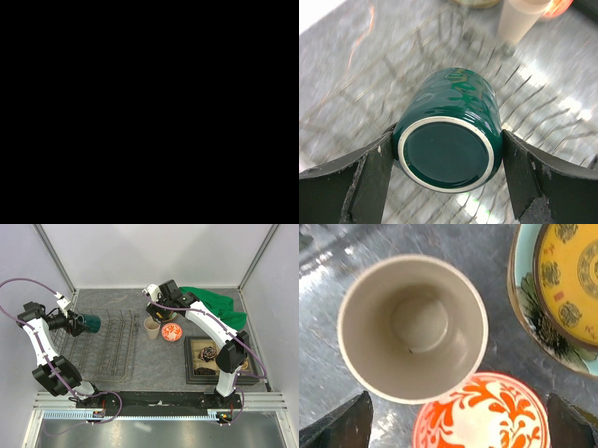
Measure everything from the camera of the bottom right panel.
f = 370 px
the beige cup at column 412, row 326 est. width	8.6 centimetres
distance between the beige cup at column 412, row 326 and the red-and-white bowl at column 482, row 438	12.3 centimetres
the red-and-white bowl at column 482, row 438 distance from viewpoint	34.6 centimetres
